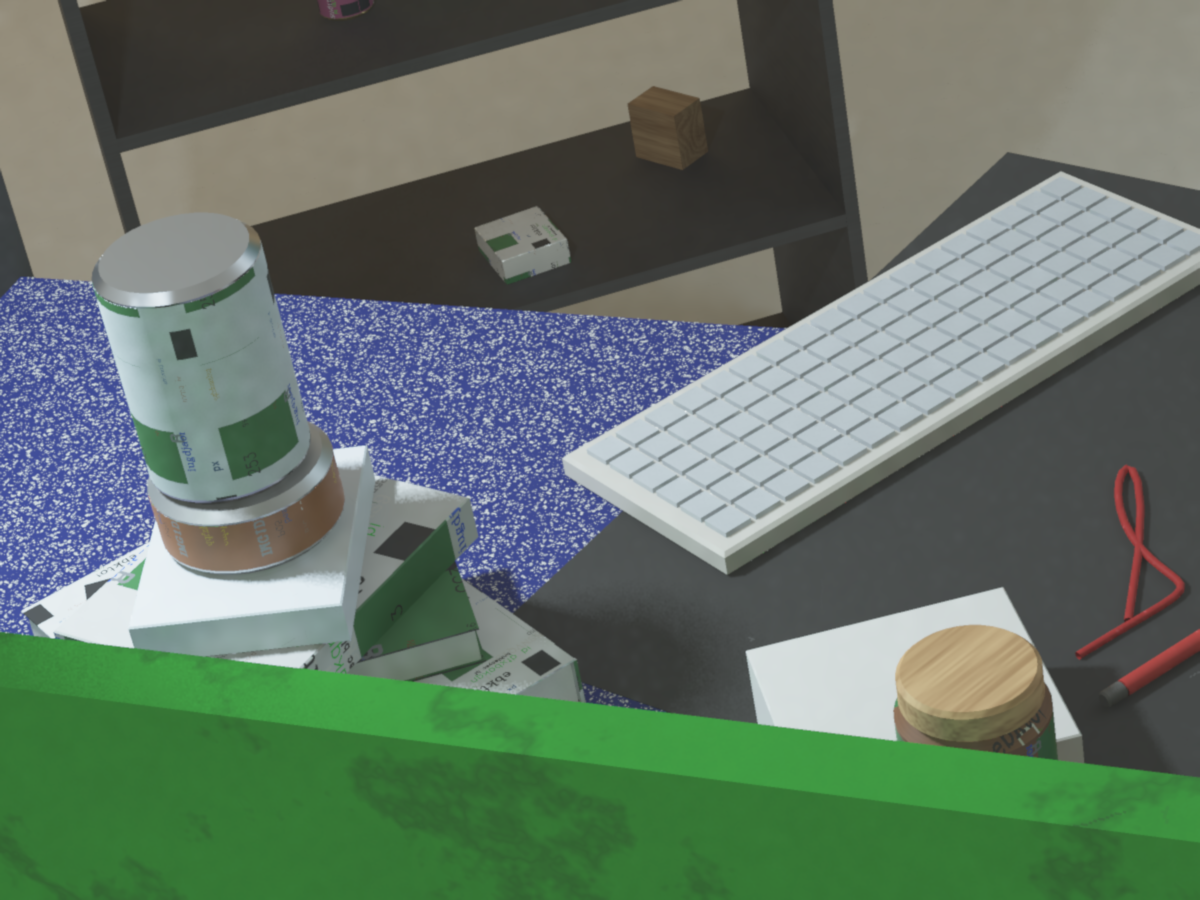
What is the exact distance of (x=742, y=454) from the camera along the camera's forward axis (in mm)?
1477

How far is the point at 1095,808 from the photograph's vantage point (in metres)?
0.63

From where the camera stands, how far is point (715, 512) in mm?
1443

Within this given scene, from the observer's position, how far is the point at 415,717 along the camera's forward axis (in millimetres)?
696

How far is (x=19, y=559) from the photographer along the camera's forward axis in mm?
1534

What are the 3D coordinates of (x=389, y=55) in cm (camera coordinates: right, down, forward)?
(-19.4, -36.4, 273.4)

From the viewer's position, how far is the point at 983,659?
3.760ft

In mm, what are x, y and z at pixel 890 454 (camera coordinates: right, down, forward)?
(144, 2, 1464)

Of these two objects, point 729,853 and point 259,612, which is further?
point 259,612

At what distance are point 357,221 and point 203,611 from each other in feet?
5.94

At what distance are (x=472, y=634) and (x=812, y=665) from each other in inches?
6.25

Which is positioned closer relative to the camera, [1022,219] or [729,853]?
[729,853]

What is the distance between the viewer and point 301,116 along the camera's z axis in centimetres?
396.9

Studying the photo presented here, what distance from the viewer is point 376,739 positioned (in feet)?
2.27

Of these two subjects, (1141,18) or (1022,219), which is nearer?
(1022,219)

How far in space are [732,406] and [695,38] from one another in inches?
99.11

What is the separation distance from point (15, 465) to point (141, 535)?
0.12 m

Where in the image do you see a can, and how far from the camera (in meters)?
(202, 357), 1.256 meters
